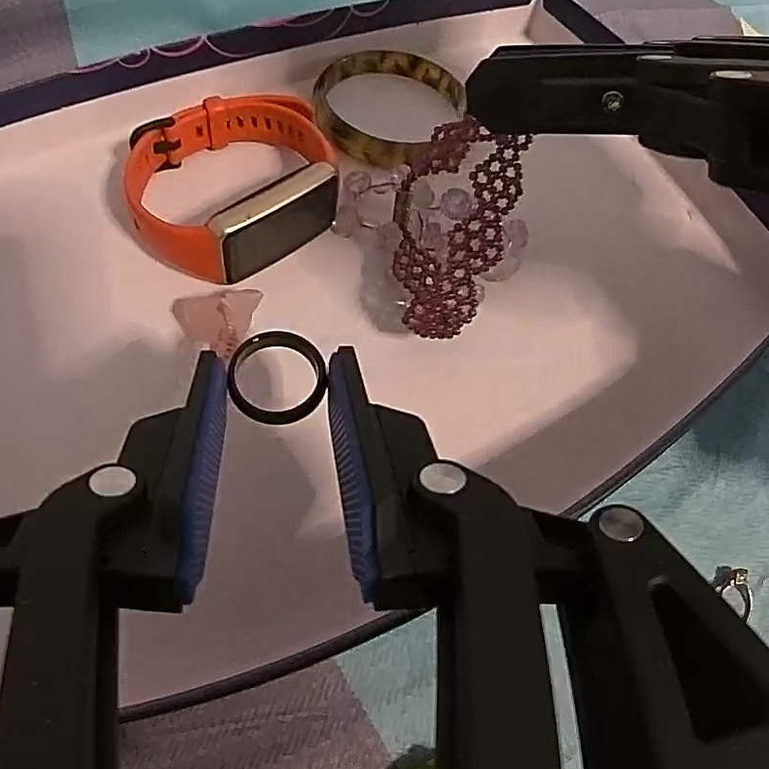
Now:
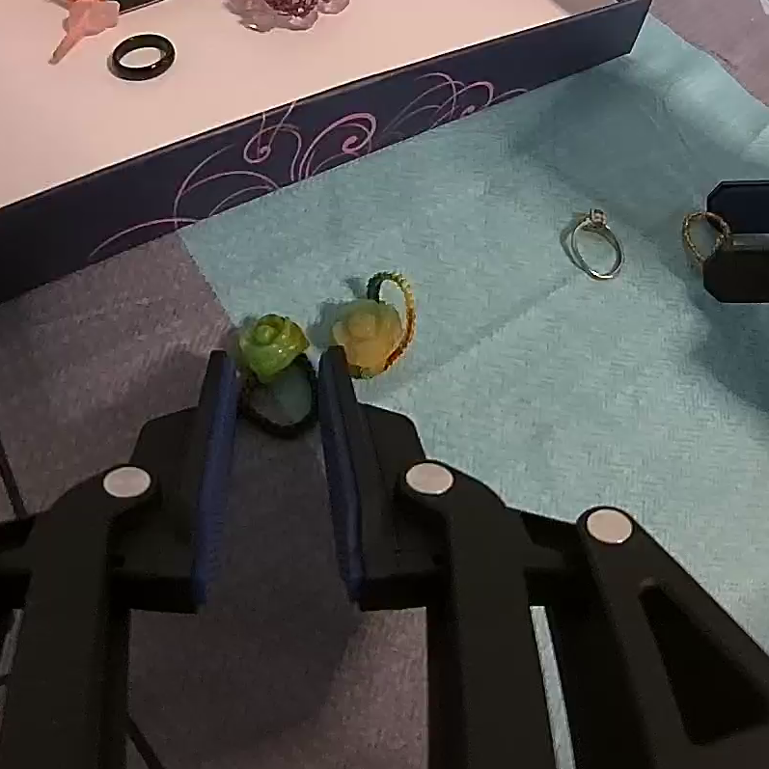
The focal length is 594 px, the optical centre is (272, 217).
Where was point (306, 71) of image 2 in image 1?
[470, 392]
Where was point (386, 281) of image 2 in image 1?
hidden
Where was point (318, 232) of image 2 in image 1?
hidden
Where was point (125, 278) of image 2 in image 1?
[265, 691]
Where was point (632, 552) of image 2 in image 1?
on the gripper
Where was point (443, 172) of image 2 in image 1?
hidden
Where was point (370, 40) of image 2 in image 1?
[539, 330]
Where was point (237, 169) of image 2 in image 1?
hidden
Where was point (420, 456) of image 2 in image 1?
on the gripper
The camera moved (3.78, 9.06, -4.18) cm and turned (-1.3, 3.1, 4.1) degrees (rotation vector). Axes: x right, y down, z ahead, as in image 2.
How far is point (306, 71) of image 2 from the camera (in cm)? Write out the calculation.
In image 1: (470, 392)
Lens distortion: too large to triangulate
Depth ≈ 19.8 cm
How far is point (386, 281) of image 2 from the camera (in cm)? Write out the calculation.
In image 1: hidden, so can't triangulate
Depth ≈ 14.7 cm
